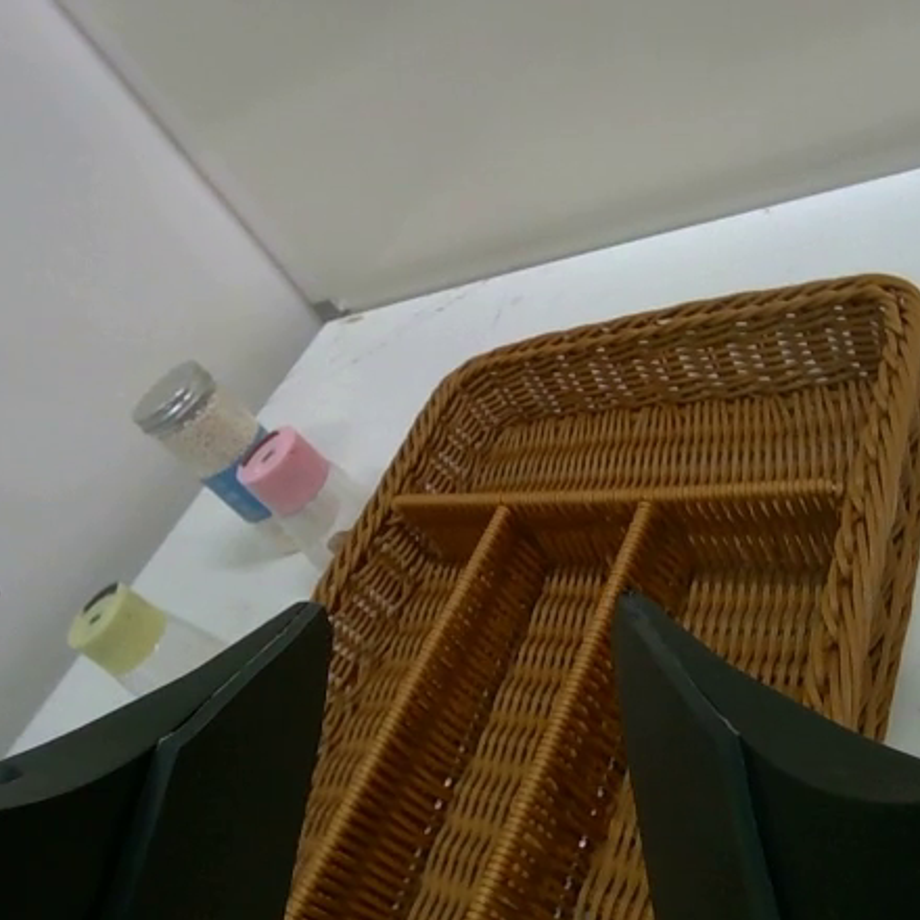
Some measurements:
Must the end effector translate rightward to align with the brown wicker divided tray near (718,458)?
yes
Should the TCP slide left or right to align with the pink cap near (281,471)?
left
Relative to the gripper, how far over to the left or right is the pink-capped bottle near (314,500)?
0.104 meters left
What's the remaining forward stroke to the brown wicker divided tray near (718,458)?
~0.210 meters
remaining fingertip advance to the pink-capped bottle near (314,500)?
~0.244 meters
